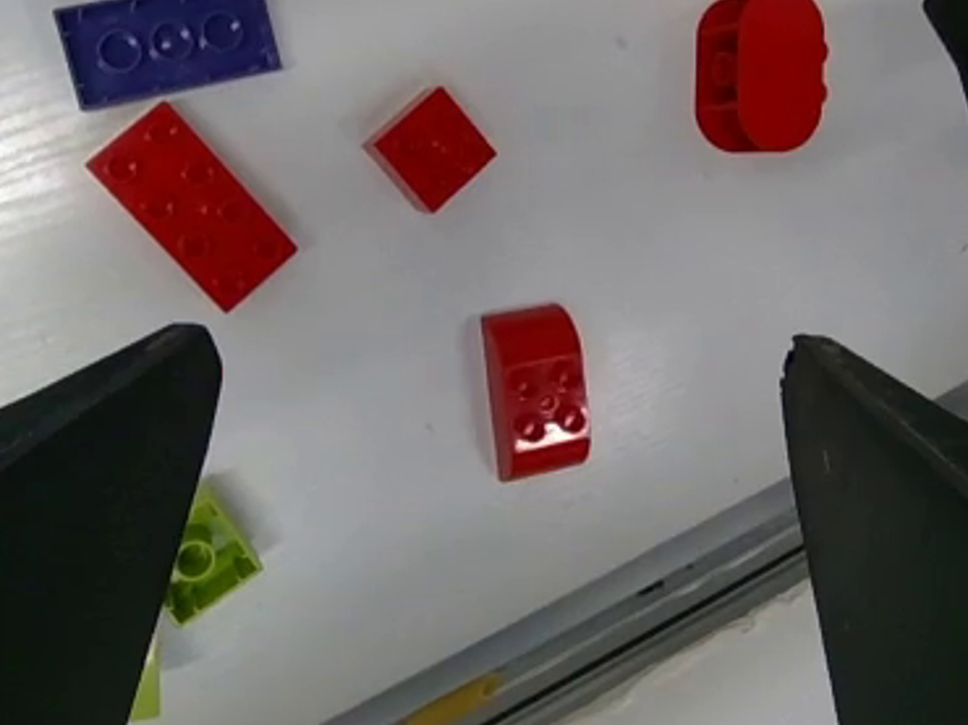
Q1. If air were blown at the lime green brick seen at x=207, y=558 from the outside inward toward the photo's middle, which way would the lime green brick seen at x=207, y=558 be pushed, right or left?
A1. right

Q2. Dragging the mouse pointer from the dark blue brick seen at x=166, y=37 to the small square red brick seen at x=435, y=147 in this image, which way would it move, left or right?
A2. right

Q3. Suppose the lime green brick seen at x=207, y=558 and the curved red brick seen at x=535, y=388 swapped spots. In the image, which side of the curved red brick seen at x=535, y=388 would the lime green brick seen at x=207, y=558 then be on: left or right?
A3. right

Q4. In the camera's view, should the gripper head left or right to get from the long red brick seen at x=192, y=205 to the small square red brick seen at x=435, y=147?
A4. right

